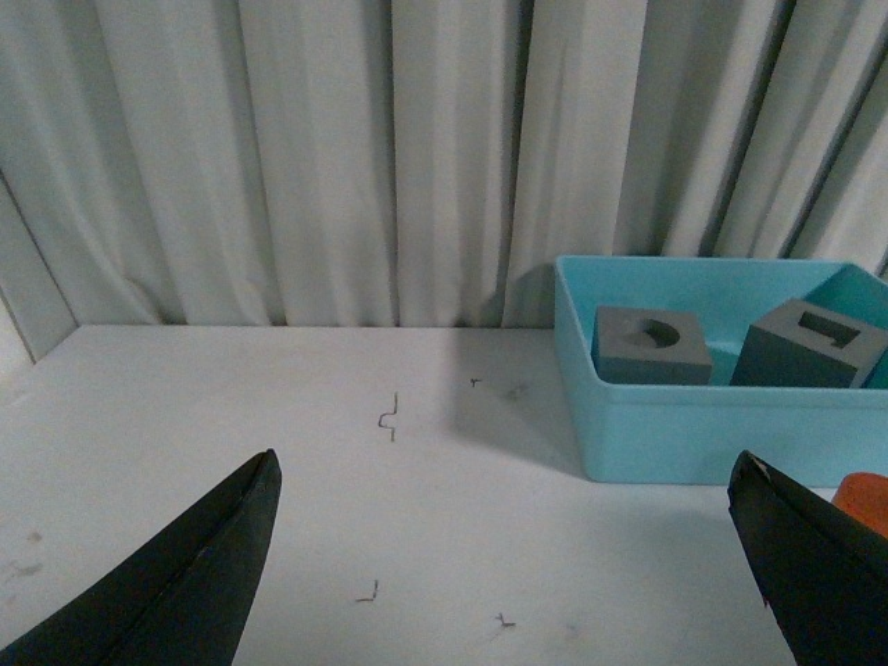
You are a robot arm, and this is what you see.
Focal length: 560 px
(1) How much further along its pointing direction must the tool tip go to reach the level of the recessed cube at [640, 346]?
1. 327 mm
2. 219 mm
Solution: 1.
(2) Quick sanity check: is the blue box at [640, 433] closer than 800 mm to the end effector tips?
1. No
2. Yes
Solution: 2.
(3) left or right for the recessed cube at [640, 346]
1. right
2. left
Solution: 1.
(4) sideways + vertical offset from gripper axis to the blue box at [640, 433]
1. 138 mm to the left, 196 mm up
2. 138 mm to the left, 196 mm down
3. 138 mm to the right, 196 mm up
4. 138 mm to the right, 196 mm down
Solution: 4.
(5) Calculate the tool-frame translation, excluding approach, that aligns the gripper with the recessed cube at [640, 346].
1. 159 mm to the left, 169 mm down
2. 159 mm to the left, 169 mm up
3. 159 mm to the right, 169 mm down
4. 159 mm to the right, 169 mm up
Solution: 3.
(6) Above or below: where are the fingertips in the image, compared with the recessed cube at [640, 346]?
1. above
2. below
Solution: 2.
